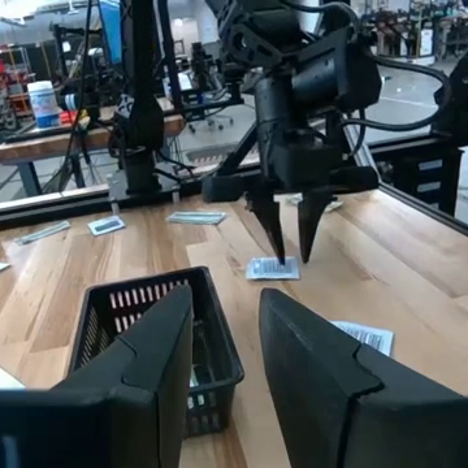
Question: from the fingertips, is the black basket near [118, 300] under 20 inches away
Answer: yes

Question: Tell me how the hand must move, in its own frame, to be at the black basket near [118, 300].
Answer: left by 3.2 inches / down by 5.1 inches / forward by 9.7 inches

